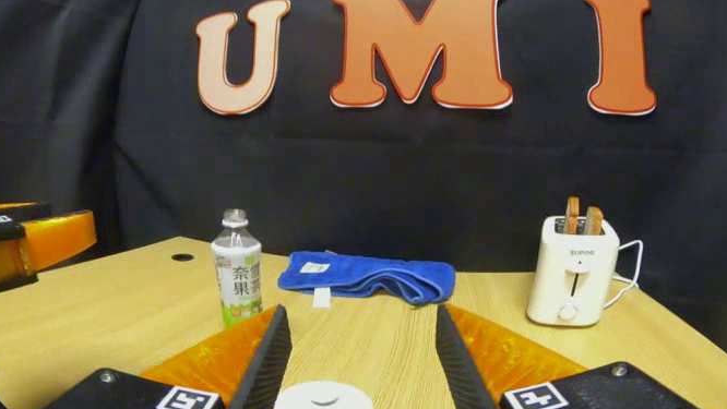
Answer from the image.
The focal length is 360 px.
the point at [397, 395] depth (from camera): 32.8 centimetres
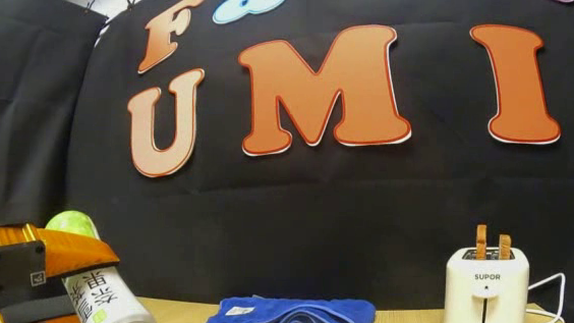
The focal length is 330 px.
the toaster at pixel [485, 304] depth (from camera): 29.8 centimetres
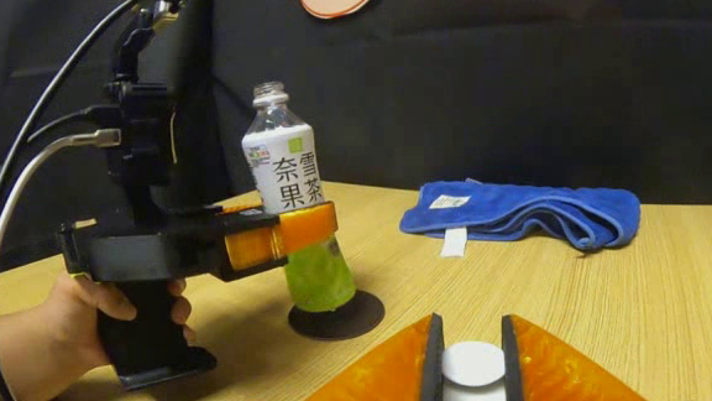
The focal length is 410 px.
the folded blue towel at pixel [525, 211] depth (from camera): 43.9 centimetres
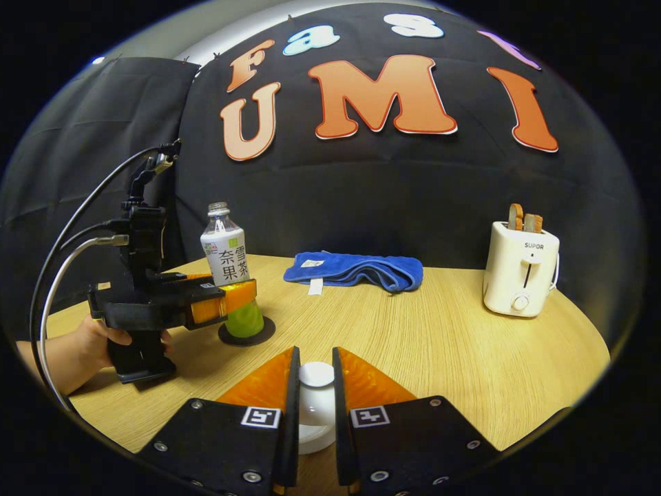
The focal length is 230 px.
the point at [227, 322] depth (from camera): 27.0 centimetres
